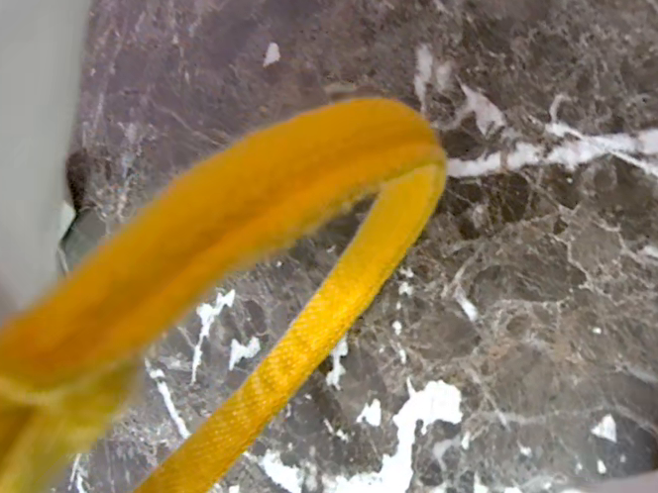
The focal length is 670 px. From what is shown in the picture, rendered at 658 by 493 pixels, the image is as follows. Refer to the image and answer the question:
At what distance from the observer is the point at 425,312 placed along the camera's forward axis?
21.6cm

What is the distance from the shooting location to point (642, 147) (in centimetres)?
15.7

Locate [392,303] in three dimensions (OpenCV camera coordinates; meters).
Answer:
(0.023, 0.017, 0.227)

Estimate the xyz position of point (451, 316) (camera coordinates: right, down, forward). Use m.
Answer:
(0.039, 0.020, 0.207)

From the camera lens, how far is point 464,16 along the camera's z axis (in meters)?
0.21

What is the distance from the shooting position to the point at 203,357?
1.014ft

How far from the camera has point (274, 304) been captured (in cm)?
27.6

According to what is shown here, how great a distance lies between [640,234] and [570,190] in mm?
24

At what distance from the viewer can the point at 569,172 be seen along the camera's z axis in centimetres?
17.4

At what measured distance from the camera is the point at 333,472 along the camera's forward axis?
0.25 metres

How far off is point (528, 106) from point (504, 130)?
0.01 meters

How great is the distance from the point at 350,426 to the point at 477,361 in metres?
0.06

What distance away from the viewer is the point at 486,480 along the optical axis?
19.4 centimetres

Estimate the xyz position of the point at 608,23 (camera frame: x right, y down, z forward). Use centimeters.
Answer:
(7.5, -5.7, 16.5)

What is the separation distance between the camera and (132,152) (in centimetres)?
36.9
